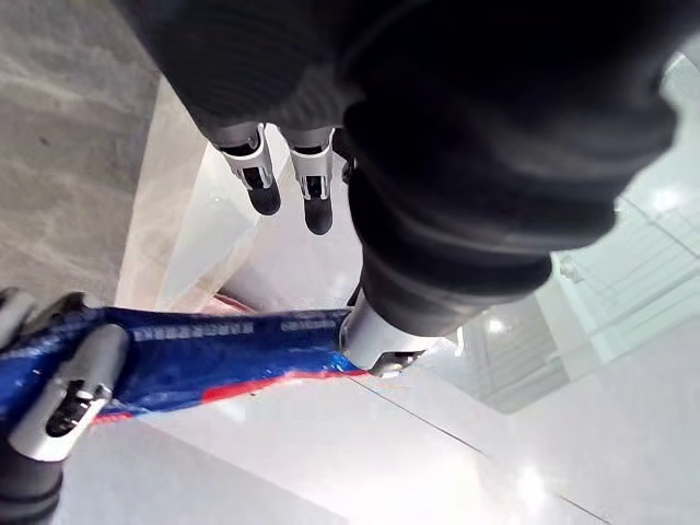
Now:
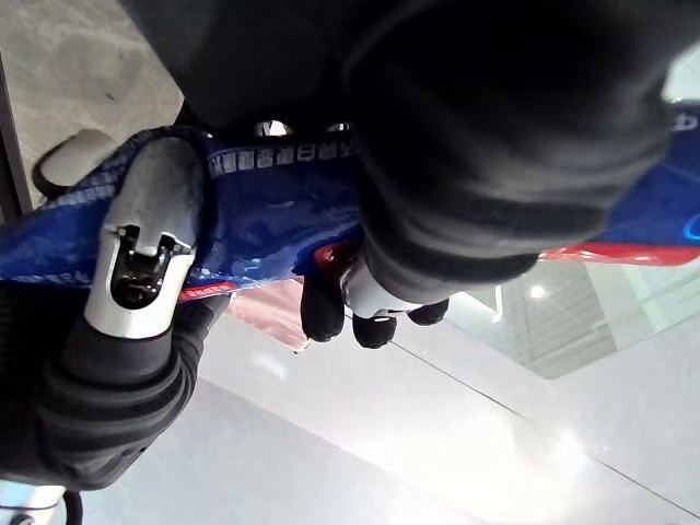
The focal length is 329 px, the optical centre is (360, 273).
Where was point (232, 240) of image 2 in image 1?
moved
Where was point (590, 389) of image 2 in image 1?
[546, 423]
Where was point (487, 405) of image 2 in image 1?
[450, 443]
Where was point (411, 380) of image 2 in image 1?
[374, 420]
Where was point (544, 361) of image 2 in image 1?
[502, 396]
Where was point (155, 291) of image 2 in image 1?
moved
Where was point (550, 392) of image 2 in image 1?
[510, 427]
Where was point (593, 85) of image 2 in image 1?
on the gripper
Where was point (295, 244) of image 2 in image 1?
moved
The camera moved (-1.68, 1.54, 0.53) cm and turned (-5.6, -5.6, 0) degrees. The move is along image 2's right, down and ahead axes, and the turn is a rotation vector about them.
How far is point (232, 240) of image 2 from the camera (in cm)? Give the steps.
Match in image 1: it moved, so can't triangulate
Estimated depth ≈ 8.6 cm
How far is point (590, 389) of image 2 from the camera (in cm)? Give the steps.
Match in image 1: (546, 423)
Lens distortion: small
Without the rotation = (546, 423) rotated by (5.6, 5.6, 0) degrees = (582, 394)
Parallax in x = 582 - 590 = -8 px, too small to triangulate
Estimated depth ≈ 100.1 cm
